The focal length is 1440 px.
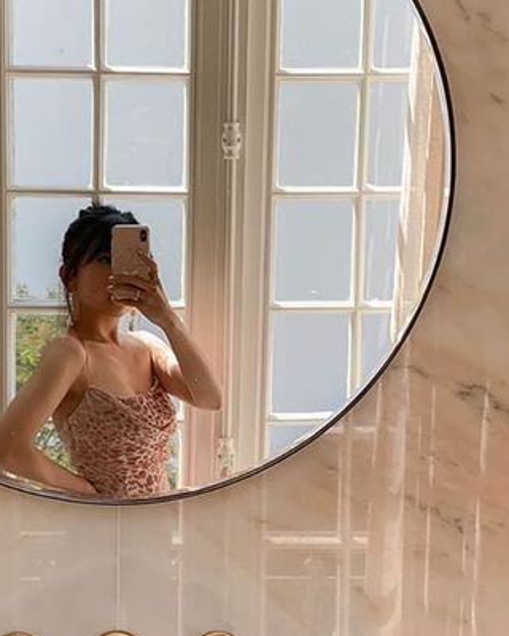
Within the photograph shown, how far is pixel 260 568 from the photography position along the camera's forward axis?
155cm

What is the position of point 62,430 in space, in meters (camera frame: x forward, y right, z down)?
(1.49, -0.20, 0.12)

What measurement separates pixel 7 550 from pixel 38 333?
246mm

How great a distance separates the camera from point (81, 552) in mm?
1531

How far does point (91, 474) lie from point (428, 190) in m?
0.46

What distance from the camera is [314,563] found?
155 cm

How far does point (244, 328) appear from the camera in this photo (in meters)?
1.49

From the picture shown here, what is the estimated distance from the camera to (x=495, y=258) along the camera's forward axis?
5.07 ft

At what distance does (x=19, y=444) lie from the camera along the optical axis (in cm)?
148

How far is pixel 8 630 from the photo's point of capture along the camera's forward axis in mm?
1530

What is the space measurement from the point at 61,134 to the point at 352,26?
0.32 meters

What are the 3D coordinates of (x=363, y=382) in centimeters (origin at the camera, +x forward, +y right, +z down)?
(151, 11, 7)

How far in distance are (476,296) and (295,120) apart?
0.27 m

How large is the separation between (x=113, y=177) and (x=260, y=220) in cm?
16

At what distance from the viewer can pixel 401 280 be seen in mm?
1505

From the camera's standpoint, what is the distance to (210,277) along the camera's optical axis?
1474mm

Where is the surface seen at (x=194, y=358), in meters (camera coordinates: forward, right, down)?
(1.48, -0.06, 0.04)

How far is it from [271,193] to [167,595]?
17.6 inches
